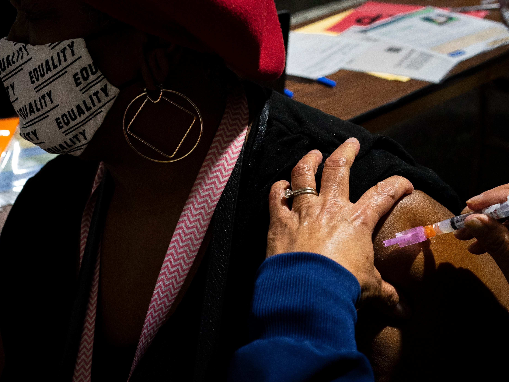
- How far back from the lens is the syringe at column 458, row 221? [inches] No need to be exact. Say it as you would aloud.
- eighteen inches
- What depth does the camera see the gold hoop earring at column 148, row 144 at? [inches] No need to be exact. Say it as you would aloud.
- twenty inches
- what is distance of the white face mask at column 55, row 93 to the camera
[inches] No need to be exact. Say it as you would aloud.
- nineteen inches
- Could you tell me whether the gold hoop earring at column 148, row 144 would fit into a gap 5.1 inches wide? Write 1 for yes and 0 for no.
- 1
